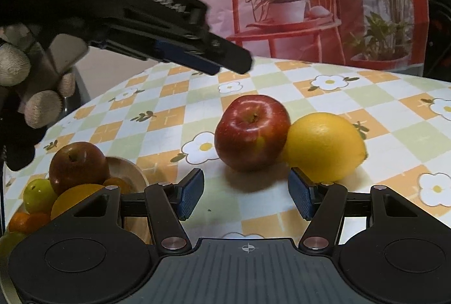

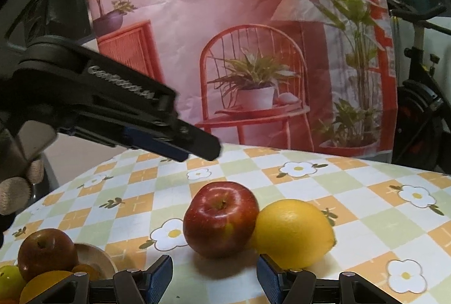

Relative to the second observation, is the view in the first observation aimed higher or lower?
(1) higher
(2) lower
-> 2
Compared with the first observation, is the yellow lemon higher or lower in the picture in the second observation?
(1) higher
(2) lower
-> 2
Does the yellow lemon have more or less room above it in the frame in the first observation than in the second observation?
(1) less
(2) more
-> 1
